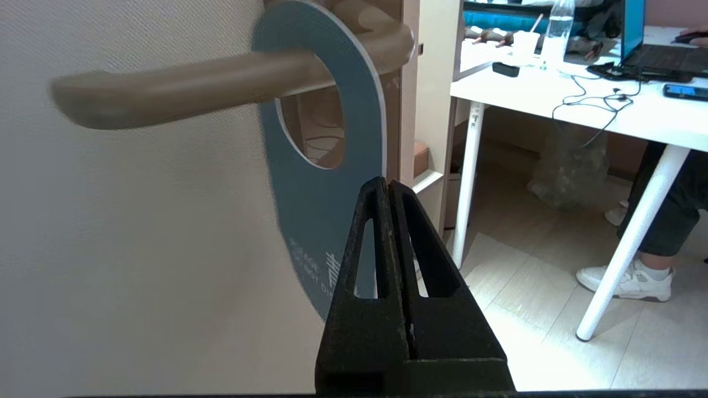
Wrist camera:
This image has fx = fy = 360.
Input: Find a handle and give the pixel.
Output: (x=182, y=91)
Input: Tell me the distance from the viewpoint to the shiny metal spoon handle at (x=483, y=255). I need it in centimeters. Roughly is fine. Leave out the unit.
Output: not visible
